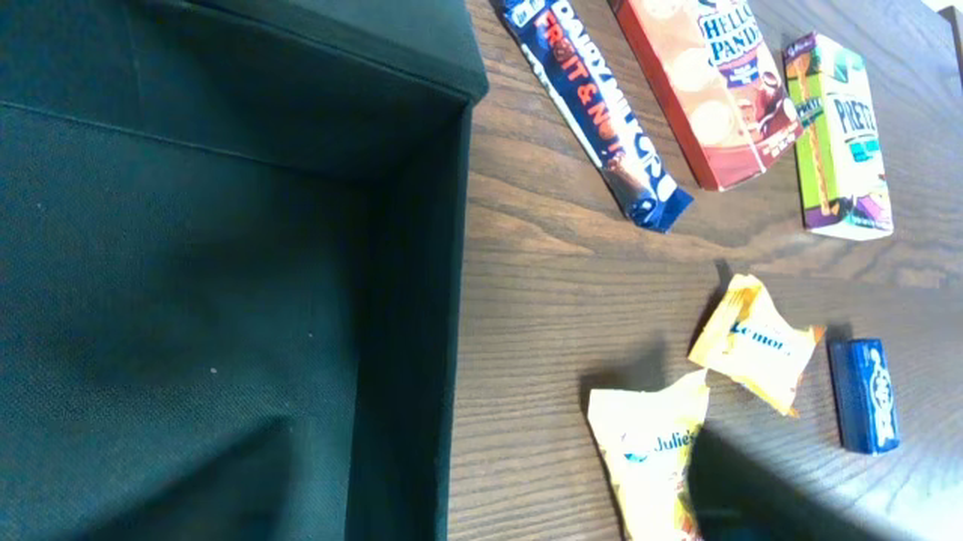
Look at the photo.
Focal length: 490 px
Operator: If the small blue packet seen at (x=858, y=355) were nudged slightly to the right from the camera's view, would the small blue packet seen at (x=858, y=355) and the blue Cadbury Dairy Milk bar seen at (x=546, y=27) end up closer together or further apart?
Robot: further apart
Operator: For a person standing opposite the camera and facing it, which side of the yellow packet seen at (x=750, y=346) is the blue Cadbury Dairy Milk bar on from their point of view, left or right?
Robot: right
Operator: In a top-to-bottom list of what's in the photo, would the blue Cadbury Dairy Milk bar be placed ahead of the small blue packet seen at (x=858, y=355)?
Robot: yes
